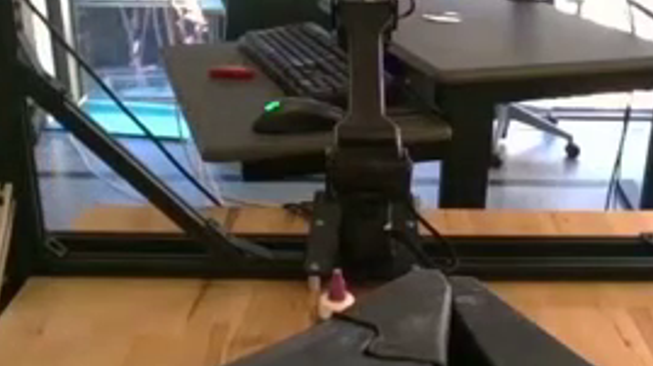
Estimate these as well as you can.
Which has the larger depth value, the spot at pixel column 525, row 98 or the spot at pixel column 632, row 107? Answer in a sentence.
For the spot at pixel column 525, row 98 versus the spot at pixel column 632, row 107, the deeper object is the spot at pixel column 632, row 107.
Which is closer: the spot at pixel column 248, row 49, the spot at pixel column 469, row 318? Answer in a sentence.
Between the spot at pixel column 248, row 49 and the spot at pixel column 469, row 318, the one closer to the camera is the spot at pixel column 469, row 318.
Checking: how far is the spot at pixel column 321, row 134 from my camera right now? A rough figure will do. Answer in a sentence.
The distance from the camera to the spot at pixel column 321, row 134 comes out to 106 centimeters.
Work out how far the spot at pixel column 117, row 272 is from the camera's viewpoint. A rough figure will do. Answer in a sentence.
The depth of the spot at pixel column 117, row 272 is 86 centimeters.
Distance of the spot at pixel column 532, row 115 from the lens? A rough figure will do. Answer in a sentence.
In camera coordinates, the spot at pixel column 532, row 115 has a depth of 356 centimeters.
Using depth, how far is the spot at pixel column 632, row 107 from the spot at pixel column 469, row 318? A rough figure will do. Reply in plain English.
Straight-line distance, the spot at pixel column 632, row 107 to the spot at pixel column 469, row 318: 368 centimeters.
